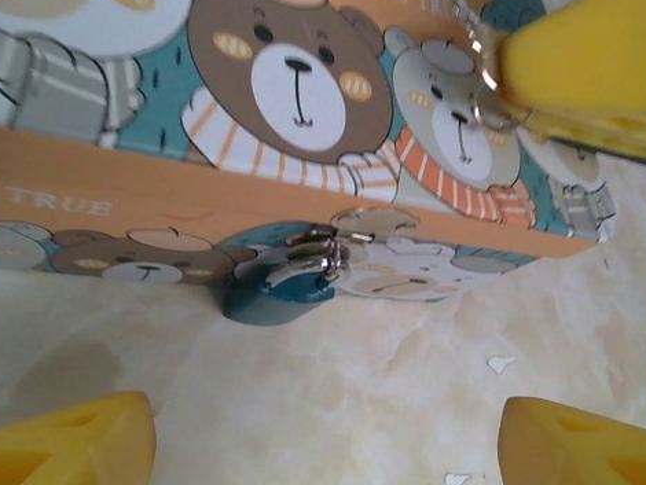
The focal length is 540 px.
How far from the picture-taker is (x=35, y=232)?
11.6cm

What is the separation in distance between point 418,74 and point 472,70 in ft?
0.077

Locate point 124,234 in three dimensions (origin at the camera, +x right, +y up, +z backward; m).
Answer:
(-0.044, 0.002, -0.120)

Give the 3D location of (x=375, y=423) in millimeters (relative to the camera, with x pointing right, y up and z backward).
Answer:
(17, -59, -178)

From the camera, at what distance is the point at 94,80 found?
0.088m

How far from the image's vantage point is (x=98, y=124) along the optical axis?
0.085m

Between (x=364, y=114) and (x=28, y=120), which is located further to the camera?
(x=364, y=114)

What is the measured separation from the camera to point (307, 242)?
134mm

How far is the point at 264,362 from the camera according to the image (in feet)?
0.542

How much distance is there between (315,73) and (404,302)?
0.362 ft

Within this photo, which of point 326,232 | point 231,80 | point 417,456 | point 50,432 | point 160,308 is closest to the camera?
point 50,432

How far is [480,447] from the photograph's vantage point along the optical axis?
197mm

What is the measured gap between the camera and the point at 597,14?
114 mm

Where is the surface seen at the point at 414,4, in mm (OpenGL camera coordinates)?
(25, 66, -147)

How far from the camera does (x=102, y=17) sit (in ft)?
0.304

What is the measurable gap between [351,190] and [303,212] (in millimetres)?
12

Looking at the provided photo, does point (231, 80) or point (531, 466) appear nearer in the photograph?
point (531, 466)

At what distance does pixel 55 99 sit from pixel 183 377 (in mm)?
91

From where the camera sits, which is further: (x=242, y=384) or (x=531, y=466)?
(x=242, y=384)

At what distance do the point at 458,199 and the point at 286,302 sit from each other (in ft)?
0.182

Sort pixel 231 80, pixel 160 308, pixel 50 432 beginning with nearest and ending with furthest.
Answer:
pixel 50 432, pixel 231 80, pixel 160 308

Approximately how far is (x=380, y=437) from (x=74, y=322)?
0.328 ft

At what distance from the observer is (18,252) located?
0.126 m
